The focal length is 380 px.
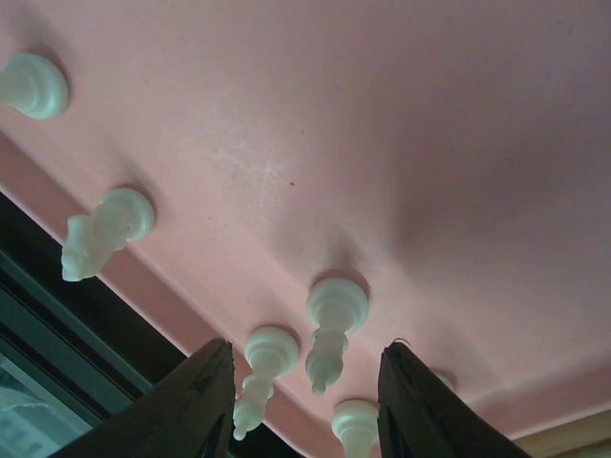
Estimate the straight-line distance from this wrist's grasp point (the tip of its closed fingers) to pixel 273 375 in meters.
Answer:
0.04

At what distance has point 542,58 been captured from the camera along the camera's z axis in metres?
0.08

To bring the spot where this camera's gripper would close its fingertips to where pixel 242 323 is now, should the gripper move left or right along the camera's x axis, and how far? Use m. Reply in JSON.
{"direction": "left", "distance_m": 0.024}

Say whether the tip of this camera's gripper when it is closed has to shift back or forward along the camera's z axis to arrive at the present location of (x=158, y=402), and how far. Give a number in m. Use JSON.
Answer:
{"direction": "back", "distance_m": 0.035}

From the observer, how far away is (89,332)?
0.528 ft

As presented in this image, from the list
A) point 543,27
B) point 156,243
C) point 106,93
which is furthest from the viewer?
point 156,243

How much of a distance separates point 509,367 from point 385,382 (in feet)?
0.18

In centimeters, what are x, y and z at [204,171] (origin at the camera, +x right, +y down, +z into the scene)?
(-3.0, -1.7, 11.1)

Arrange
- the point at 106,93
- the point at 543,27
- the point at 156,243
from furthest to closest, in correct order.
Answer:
the point at 156,243, the point at 106,93, the point at 543,27

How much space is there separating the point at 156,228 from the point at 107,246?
1.9 centimetres

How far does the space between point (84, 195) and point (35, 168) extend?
0.055 ft

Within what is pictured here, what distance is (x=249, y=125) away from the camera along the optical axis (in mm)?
103

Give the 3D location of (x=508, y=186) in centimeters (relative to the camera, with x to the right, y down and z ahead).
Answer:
(5.3, -1.1, 9.7)

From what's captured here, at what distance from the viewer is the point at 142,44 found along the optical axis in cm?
9.8

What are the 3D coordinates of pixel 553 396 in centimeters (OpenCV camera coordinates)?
(7.8, 5.3, 11.7)

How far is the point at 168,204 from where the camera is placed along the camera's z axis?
119mm

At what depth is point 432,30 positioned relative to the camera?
0.278 ft

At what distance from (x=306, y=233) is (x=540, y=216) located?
0.06 metres

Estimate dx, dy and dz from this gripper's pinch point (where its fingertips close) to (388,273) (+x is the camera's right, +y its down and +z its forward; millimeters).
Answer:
(24, -20, 19)

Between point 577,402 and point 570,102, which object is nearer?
point 570,102

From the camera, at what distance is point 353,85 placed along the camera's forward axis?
9.3 cm

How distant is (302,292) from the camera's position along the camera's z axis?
12.4 centimetres

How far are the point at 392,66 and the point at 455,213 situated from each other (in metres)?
0.04

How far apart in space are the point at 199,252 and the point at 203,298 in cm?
1.9

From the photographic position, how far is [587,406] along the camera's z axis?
4.34 inches

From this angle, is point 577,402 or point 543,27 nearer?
point 543,27

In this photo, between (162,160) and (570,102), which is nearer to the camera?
(570,102)
